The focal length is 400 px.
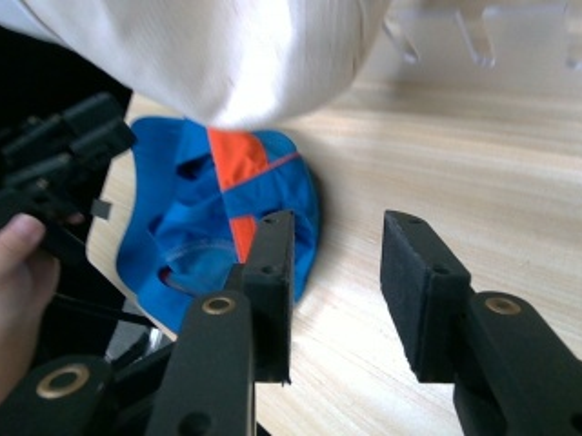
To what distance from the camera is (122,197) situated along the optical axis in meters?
0.45

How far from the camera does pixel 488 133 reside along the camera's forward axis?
205mm

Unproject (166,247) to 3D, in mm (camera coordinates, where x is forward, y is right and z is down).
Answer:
(306, -95, 23)

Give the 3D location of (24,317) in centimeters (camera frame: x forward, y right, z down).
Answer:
(32.9, -21.8, 8.1)

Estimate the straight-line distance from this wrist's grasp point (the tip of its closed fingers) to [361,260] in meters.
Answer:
0.14

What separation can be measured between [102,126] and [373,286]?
21.7 cm

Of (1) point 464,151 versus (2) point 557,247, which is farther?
(1) point 464,151

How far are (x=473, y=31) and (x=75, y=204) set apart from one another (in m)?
0.28

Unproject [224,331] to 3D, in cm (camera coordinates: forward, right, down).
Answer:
(6.4, -1.1, 1.8)

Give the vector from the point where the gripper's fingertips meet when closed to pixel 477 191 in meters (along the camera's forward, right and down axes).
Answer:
(0.092, 0.085, -0.020)

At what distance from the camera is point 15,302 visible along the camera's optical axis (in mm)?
312

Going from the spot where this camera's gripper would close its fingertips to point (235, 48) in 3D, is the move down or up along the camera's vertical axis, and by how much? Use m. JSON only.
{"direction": "up", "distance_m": 0.052}

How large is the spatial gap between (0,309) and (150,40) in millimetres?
298

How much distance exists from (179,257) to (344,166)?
0.14 metres

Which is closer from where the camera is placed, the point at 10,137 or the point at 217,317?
the point at 217,317

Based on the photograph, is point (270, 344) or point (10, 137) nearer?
point (270, 344)

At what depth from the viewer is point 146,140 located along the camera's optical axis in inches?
14.52

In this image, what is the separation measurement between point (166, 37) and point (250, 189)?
0.14 metres

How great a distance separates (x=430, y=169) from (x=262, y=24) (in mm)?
152

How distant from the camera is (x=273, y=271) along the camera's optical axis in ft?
0.25

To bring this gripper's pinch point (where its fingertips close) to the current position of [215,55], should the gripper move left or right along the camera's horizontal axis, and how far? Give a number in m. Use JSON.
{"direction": "left", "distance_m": 0.034}

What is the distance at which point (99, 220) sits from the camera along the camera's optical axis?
1.576ft

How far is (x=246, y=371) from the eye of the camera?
0.06m

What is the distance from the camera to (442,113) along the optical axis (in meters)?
0.22

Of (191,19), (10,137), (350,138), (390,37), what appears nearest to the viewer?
(191,19)

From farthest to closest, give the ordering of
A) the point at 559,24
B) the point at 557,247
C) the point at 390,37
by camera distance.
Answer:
the point at 390,37
the point at 557,247
the point at 559,24

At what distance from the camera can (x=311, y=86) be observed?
0.11m
